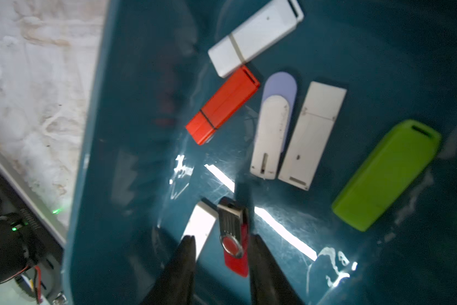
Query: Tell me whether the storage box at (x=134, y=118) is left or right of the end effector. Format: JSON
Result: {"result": "left"}
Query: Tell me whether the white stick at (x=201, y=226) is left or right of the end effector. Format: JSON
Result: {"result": "left"}
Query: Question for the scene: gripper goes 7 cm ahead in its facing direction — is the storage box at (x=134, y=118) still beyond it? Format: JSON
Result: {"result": false}
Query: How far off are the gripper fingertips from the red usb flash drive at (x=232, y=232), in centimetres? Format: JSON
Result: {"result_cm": 2.6}
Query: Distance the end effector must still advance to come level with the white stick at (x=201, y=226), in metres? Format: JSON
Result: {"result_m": 0.034}
